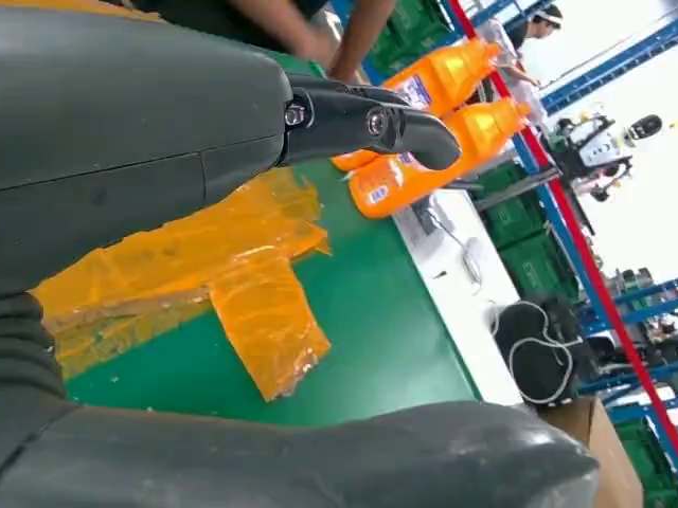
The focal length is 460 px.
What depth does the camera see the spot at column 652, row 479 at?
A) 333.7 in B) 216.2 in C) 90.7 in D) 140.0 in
C
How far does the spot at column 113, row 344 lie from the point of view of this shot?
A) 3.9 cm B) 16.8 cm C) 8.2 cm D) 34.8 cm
D
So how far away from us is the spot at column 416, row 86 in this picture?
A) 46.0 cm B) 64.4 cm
B
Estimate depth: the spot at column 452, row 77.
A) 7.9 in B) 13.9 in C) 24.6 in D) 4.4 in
C
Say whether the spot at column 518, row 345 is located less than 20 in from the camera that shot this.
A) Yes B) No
B
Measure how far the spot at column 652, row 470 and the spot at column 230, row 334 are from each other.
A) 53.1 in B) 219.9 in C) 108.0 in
C
